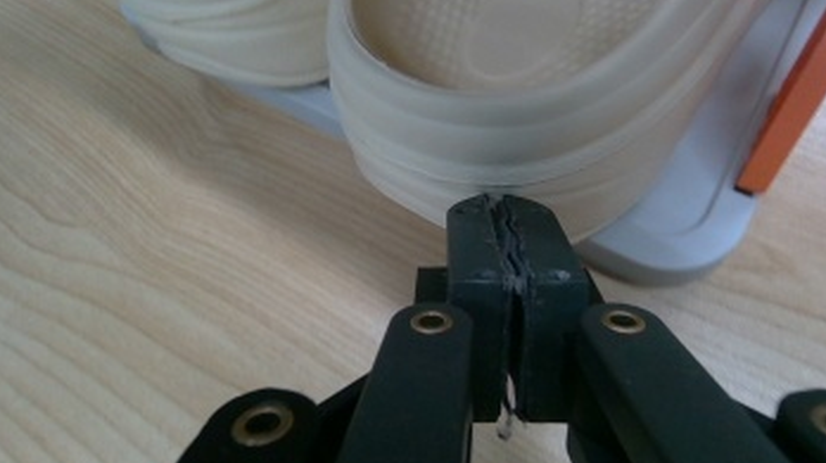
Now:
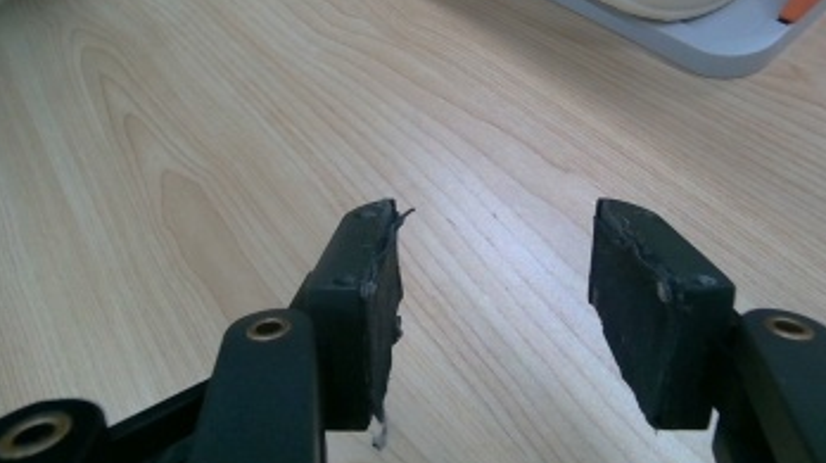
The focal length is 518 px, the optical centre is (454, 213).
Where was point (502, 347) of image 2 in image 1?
out of view
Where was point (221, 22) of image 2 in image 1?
out of view
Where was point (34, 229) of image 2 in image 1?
out of view
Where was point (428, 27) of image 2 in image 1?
[195, 233]
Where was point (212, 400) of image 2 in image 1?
on the gripper
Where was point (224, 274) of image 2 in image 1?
out of view
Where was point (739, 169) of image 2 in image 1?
out of view
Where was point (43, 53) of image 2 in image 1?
out of view
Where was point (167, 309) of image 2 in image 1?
out of view
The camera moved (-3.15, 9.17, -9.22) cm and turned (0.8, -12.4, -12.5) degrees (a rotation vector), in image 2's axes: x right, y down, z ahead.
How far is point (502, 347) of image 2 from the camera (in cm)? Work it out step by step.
Same point in image 1: out of view, so can't triangulate
Depth by eye ~ 17.5 cm
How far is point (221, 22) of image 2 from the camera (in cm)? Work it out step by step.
Same point in image 1: out of view, so can't triangulate
Depth by eye ~ 31.1 cm
